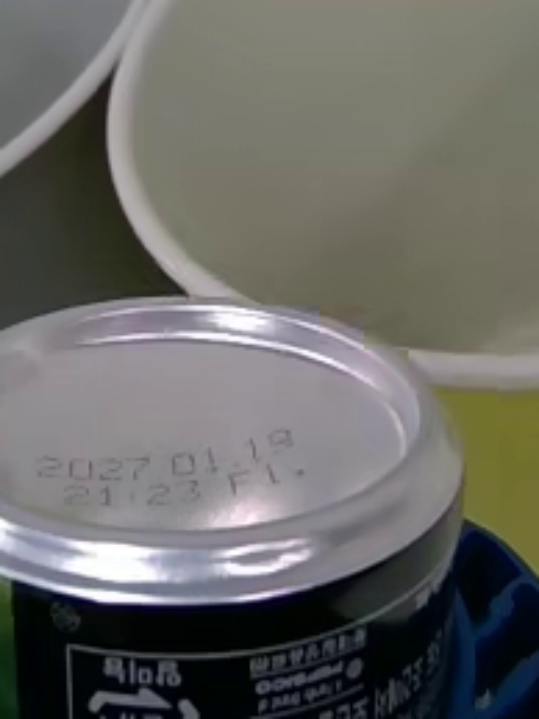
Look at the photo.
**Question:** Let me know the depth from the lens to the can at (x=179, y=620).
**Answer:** 8.9 centimetres

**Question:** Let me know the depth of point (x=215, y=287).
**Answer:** 23.5 centimetres

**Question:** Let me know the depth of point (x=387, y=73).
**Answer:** 36.2 centimetres

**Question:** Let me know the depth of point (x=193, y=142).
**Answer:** 30.5 centimetres

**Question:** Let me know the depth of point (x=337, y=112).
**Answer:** 35.9 centimetres

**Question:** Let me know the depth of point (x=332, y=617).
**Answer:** 9.4 centimetres

